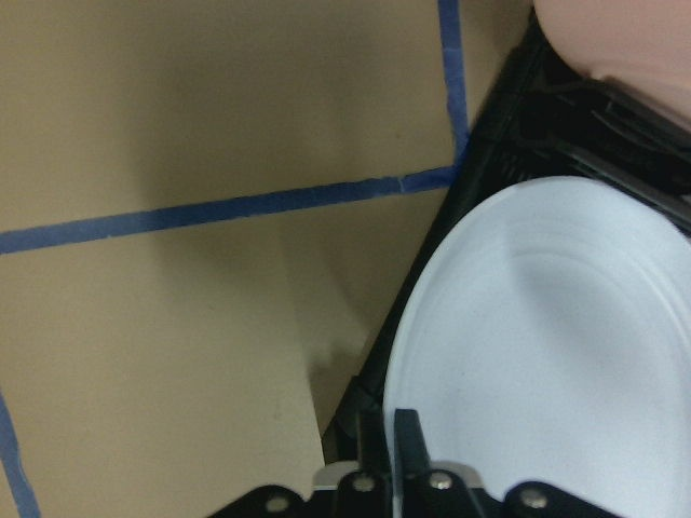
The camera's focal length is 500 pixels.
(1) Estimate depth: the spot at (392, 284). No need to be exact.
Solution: The spot at (392, 284) appears at a camera distance of 25 cm.
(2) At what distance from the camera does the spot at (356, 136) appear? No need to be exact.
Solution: The estimated depth of the spot at (356, 136) from the camera is 24 cm.
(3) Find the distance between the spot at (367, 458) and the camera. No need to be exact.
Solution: Relative to the camera, the spot at (367, 458) sits at a depth of 13 cm.
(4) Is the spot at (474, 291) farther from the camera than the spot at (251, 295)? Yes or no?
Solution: No
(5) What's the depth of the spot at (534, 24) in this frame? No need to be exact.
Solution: The z-distance from the camera to the spot at (534, 24) is 23 cm.
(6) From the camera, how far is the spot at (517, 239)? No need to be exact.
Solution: From the look of it, the spot at (517, 239) is 20 cm from the camera.
